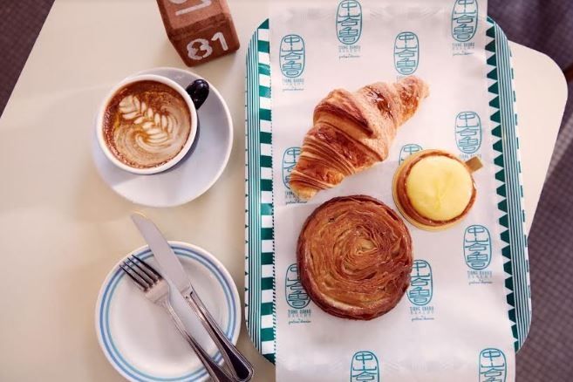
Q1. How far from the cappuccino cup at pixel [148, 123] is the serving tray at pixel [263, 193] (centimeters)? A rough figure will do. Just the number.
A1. 14

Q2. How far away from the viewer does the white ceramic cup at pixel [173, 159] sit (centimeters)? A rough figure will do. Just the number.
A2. 79

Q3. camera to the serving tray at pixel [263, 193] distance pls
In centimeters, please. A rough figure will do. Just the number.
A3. 85

